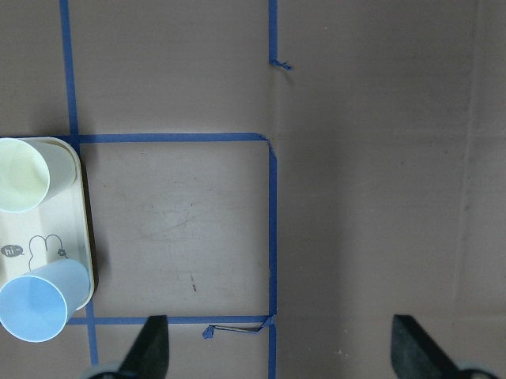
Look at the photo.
Taken left-right from the claw, the light blue plastic cup is located 0.28 meters to the left.
Depth-wise, along the approach, the light blue plastic cup lies in front of the fingers by 0.28 meters.
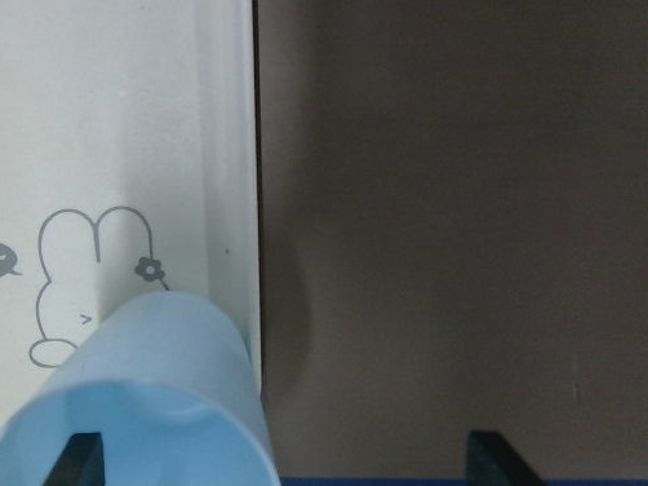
Taken left-right from the claw, the light blue plastic cup is located 0.03 meters to the left.
